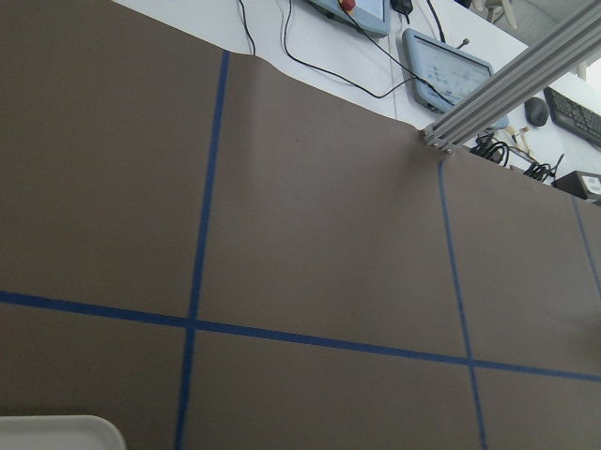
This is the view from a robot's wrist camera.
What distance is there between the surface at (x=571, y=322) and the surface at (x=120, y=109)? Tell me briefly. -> Roughly 63.1 centimetres.
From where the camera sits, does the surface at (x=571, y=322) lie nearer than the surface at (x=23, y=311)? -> no
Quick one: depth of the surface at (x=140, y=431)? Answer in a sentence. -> That's 38.6 centimetres.
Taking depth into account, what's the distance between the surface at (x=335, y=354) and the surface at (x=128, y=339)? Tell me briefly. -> Around 20.9 centimetres, point to point.
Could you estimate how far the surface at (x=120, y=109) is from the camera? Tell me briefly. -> About 52.0 centimetres.
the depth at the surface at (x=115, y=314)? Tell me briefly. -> Close to 42.2 centimetres.
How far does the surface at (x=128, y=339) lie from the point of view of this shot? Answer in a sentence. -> It's about 41.5 centimetres away.
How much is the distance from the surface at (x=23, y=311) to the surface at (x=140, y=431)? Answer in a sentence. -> It's about 15.4 centimetres.
